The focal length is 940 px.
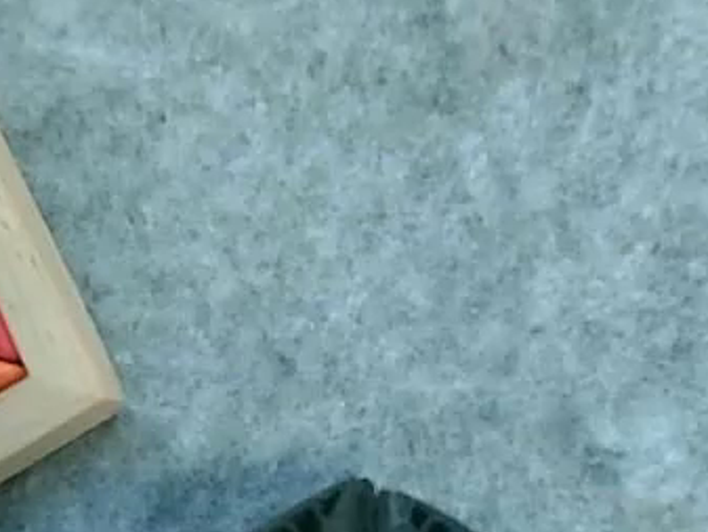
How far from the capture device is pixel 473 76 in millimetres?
151

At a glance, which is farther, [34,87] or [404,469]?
[34,87]

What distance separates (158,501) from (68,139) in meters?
0.062

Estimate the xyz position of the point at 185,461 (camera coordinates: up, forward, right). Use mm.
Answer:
(-30, 146, -26)

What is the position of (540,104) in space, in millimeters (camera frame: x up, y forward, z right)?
(25, 148, 29)

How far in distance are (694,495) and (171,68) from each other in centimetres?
10.7

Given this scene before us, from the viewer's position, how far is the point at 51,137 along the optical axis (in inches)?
6.52

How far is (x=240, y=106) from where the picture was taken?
0.160 m

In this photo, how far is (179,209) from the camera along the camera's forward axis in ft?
0.516

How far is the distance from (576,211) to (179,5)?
0.250 ft

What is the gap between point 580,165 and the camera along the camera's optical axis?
0.144 metres

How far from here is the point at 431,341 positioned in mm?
143

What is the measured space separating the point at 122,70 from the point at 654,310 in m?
0.096

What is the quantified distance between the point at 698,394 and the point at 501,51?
0.202 feet

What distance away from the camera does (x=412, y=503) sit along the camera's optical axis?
0.121 metres

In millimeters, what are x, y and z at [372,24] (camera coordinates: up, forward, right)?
(39, 158, 3)

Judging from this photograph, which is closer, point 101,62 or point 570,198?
point 570,198

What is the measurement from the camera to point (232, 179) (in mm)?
157

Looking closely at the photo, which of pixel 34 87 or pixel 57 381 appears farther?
pixel 34 87

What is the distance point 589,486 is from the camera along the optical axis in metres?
0.132

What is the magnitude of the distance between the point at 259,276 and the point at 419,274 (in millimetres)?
26
